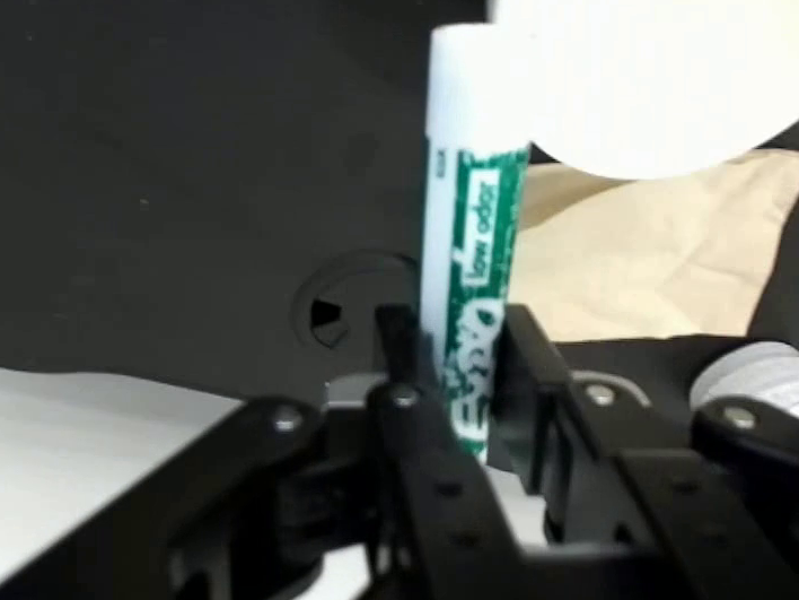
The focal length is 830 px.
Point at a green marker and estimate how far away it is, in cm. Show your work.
Position in the image: (474, 233)
Edge pixels: (422, 239), (515, 242)
Apparent size = sqrt((515 - 422)**2 + (242 - 239)**2) = 93 px
Real size ~ 1.6 cm
Depth = focal length * real size / apparent size = 830 * 1.6 / 93 = 14.3 cm
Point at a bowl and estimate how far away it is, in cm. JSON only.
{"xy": [701, 29], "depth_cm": 30.6}
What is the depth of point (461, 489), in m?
0.097
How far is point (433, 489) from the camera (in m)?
0.097
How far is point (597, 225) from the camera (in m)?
0.388
